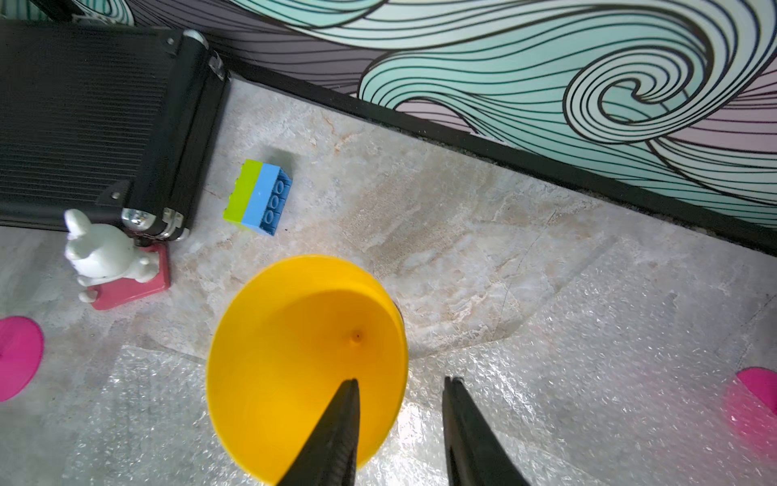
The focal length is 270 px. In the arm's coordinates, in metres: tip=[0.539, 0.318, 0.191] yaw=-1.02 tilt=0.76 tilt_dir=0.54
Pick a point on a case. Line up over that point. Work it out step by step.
Case: at (83, 118)
Where the gripper would land: (394, 354)
Gap right in the image ≈ -0.298 m
Gap up in the image ≈ 0.198 m
Image right, in the arm's axes = (cos(yaw), sin(yaw)) = (cos(-1.02), sin(-1.02)) = (0.523, -0.852)
Image up, in the arm's axes = (-sin(yaw), cos(yaw)) = (0.852, 0.523)
Move = gap right · image right + gap up · image up = -0.298 · (0.523, -0.852) + 0.198 · (0.852, 0.523) = (0.013, 0.357) m
New position = tip + move = (0.539, 0.318) + (0.013, 0.357) = (0.552, 0.675) m
Length of the move = √(0.013² + 0.357²) = 0.357 m
Already lined up (within 0.02 m)? 0.357 ≥ 0.02, so no
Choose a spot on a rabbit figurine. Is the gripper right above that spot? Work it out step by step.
Rabbit figurine: at (101, 252)
Where the gripper would land: (394, 354)
Gap right in the image ≈ -0.235 m
Gap up in the image ≈ 0.073 m
Image right, in the arm's axes = (cos(yaw), sin(yaw)) = (cos(-1.02), sin(-1.02)) = (0.523, -0.852)
Image up, in the arm's axes = (-sin(yaw), cos(yaw)) = (0.852, 0.523)
Move = gap right · image right + gap up · image up = -0.235 · (0.523, -0.852) + 0.073 · (0.852, 0.523) = (-0.061, 0.238) m
New position = tip + move = (0.539, 0.318) + (-0.061, 0.238) = (0.478, 0.556) m
Length of the move = √((-0.061)² + 0.238²) = 0.246 m
Lined up (within 0.02 m)? 0.246 ≥ 0.02, so no
